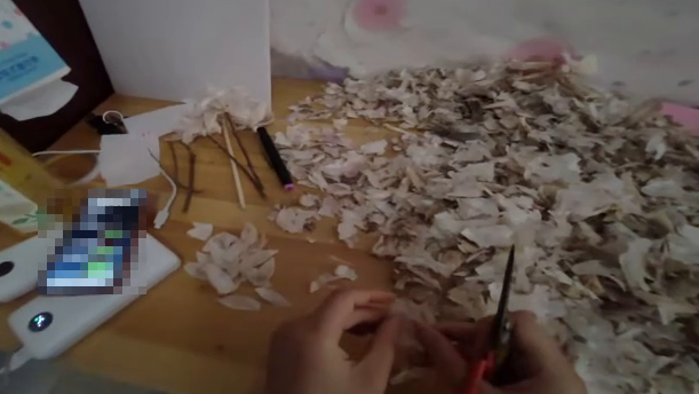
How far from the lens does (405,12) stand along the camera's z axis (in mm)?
487

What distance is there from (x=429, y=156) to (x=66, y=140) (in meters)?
0.528

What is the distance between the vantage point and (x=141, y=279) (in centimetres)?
35.6

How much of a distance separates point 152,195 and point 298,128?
0.779 feet

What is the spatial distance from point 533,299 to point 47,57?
1.919 feet

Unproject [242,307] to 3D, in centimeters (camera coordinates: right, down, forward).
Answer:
(-10.6, 14.0, 36.2)

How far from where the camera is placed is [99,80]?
51.3 cm

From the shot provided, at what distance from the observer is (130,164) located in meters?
0.447

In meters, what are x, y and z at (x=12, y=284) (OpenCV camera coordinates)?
(-0.330, 0.116, 0.324)

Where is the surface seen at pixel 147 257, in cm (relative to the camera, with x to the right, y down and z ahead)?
(-21.8, 8.6, 37.4)

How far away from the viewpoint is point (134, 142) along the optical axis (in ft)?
1.549

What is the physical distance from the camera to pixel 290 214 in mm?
427

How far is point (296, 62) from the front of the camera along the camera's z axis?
0.574m

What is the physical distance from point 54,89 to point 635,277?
24.97 inches

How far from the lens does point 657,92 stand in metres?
0.592

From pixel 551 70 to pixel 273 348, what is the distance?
0.591 m

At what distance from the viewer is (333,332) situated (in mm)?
236

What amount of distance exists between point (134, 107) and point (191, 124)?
168 mm
